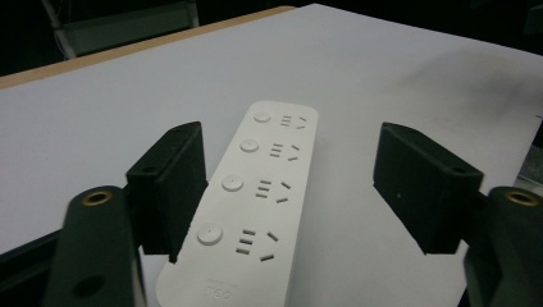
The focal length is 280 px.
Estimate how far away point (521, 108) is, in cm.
33.4
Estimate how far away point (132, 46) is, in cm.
50.3
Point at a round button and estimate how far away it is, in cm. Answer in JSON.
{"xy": [210, 232], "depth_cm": 17.0}
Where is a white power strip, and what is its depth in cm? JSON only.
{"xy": [231, 271], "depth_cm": 15.2}
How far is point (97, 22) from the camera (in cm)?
118.8
